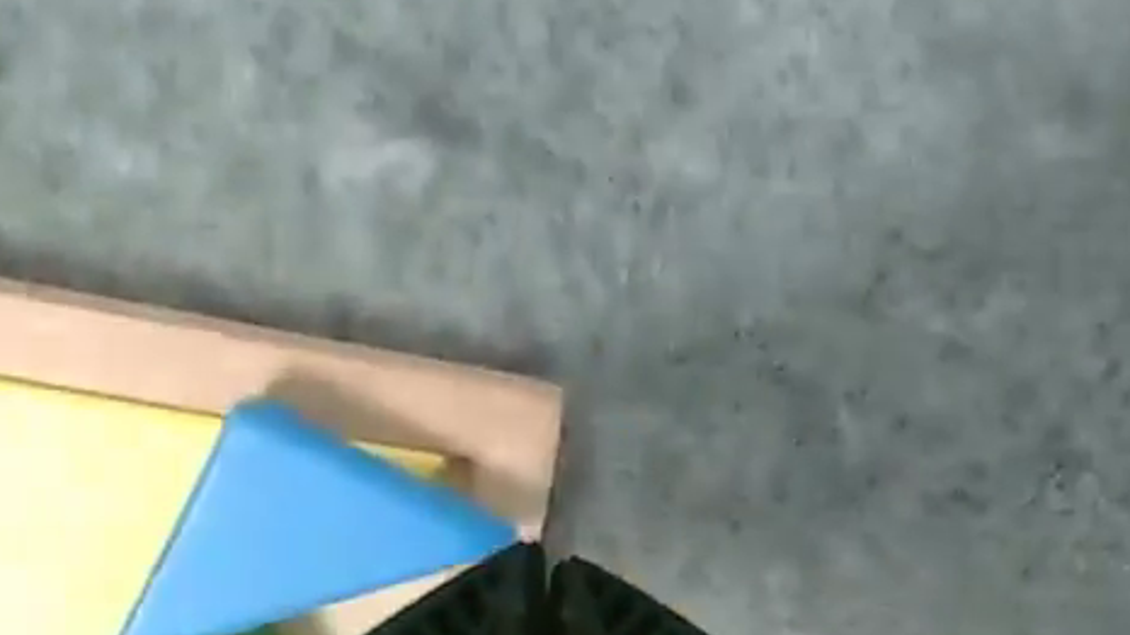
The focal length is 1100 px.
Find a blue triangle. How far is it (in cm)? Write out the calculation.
Position in the image: (297, 531)
Endpoints: (253, 402), (315, 606)
Span in the image = sqrt((315 - 253)^2 + (606 - 402)^2) = 213 px
True span: about 2.5 cm
Depth = focal length * true span / span in the image = 1100 * 2.5 / 213 = 12.9 cm
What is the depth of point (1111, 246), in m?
0.140
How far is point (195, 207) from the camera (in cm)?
13.4
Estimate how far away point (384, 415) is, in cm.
13.1
